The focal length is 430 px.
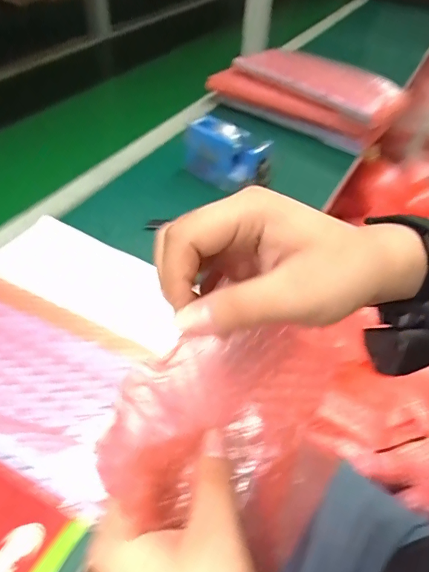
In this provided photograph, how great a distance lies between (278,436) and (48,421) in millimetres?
208

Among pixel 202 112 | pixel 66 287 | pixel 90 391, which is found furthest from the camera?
pixel 202 112

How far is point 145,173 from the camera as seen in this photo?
69.2 cm

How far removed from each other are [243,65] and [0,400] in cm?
73.2

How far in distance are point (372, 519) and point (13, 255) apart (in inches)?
20.38

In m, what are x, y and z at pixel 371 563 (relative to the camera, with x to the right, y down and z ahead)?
(0.152, 0.269, 0.420)

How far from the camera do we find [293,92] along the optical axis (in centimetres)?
78.3

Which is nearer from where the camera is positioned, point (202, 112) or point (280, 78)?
point (280, 78)

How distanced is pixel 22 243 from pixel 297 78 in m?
0.57

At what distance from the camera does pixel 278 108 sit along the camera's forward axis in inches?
31.34

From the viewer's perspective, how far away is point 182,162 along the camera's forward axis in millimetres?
672

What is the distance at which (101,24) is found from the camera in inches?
44.32

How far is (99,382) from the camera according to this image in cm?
39.7

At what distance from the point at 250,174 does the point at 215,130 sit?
81mm

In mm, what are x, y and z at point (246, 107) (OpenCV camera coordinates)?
(62, -346, 846)

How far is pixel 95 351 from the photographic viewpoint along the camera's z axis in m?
0.42

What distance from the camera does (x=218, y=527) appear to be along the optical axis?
0.21 m

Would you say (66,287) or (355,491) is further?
(66,287)

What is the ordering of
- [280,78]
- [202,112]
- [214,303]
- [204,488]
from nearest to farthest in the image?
[214,303] < [204,488] < [280,78] < [202,112]

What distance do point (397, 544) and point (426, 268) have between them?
32.0 centimetres

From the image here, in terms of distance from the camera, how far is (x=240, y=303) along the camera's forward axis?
20.4 cm

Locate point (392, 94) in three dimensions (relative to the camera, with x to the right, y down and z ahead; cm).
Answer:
(31.3, -33.6, 76.4)

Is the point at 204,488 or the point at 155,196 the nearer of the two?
the point at 204,488
